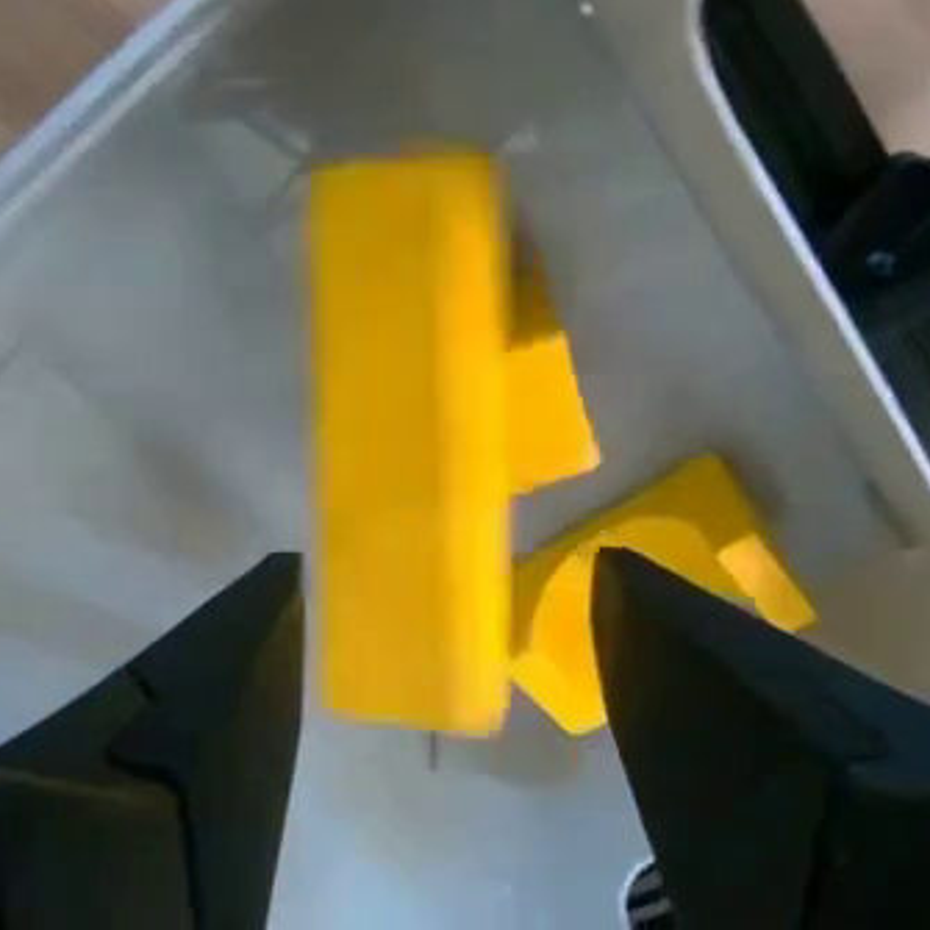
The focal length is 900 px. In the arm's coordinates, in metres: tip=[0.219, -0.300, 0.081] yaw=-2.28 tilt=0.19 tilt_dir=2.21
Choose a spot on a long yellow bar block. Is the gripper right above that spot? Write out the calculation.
Long yellow bar block: pixel (412, 431)
Spot straight below the gripper: (449, 445)
Error right in the picture: about -0.006 m
Error up in the picture: about 0.000 m
Picture right, in the arm's axes = (cos(yaw), sin(yaw)) = (cos(-2.28), sin(-2.28)) = (-0.651, -0.759)
Picture up, in the arm's axes = (-sin(yaw), cos(yaw)) = (0.759, -0.651)
Move = error right * picture right + error up * picture up = -0.006 * (-0.651, -0.759) + 0.000 * (0.759, -0.651) = (0.004, 0.005) m
Goal = tip + move = (0.219, -0.300) + (0.004, 0.005) = (0.223, -0.295) m
Length of the move = sqrt(0.004^2 + 0.005^2) = 0.006 m
Lined up (within 0.02 m)? 0.006 < 0.02, so yes
